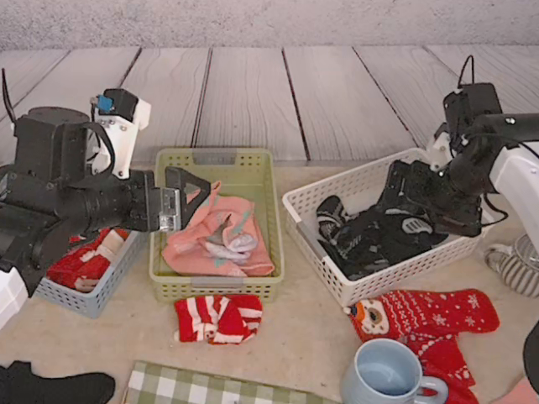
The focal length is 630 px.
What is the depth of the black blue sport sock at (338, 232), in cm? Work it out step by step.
Actual size ≈ 11.1 cm
Edge pixels: (315, 209), (362, 256)
Size in the image = √((362 − 315)² + (256 − 209)²) = 66 px
Depth = focal length × actual size / size in the image = 630 × 11.1 / 66 = 106.0 cm
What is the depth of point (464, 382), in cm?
91.7
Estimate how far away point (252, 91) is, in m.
1.150
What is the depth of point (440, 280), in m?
1.057
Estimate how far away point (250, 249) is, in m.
1.060
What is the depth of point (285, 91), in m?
1.154
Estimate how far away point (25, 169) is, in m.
0.563
